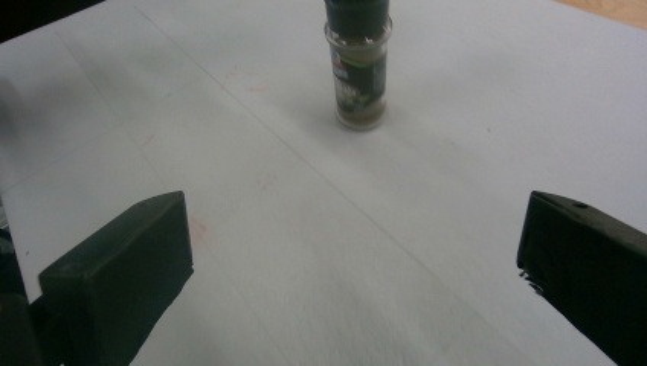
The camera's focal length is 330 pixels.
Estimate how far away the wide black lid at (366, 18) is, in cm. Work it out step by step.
True size: about 3.4 cm
Edge pixels: (328, 18), (388, 18)
Size in pixels = 388 - 328 = 60 px
Depth = focal length * true size / size in pixels = 330 * 3.4 / 60 = 18.7 cm
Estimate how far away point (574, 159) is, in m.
0.225
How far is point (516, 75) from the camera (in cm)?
27.3
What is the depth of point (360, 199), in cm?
22.7
